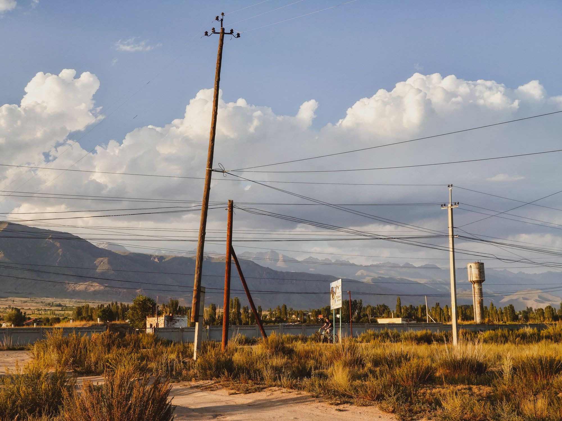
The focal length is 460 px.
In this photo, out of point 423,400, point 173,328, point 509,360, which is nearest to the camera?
point 423,400

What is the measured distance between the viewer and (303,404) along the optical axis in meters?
12.1

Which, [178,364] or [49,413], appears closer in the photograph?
[49,413]

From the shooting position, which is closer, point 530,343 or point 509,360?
point 509,360

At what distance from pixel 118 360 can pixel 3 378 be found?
4.83 metres

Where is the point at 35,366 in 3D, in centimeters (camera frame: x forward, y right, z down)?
(1208, -644, 408)

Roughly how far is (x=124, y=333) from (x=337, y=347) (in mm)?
15626

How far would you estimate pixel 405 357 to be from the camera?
17453 mm

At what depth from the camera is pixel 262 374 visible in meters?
15.6

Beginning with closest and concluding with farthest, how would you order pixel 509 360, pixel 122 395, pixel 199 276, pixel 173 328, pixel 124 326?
pixel 122 395 < pixel 509 360 < pixel 199 276 < pixel 124 326 < pixel 173 328

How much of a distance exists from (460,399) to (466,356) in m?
4.93

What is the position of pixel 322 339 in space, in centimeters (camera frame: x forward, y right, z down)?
(3041, 275, 853)

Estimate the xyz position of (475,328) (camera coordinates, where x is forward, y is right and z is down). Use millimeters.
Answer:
(49250, 20757, 12623)

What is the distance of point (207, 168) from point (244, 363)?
1204 cm

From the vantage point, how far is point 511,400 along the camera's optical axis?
11352mm

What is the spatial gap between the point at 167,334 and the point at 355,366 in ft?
79.2

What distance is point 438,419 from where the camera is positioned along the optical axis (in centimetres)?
1034

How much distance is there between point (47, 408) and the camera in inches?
374

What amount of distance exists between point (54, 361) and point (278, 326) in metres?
26.7

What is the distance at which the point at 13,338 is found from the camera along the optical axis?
32.7 m

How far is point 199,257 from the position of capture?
23.3 metres

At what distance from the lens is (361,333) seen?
45438 mm

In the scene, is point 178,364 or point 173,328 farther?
point 173,328
